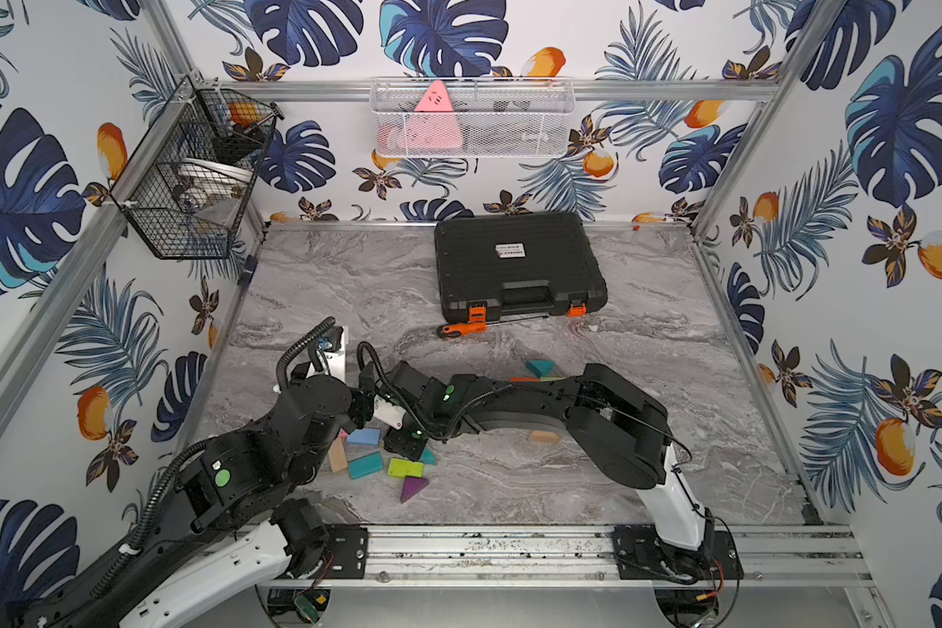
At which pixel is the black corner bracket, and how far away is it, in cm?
(252, 261), 116.3 cm
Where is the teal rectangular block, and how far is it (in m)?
(366, 465), 0.847 m
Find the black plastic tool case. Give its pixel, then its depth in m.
(494, 264), 1.085 m
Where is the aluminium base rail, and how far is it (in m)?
(398, 555), 0.772 m
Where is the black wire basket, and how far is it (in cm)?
(183, 193), 84.9 cm
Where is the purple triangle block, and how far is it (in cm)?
(412, 485), 81.6 cm
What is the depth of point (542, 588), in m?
0.732
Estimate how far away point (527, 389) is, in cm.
59.7
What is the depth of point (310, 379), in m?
0.505
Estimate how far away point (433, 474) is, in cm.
84.6
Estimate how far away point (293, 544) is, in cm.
63.6
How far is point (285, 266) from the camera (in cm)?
116.4
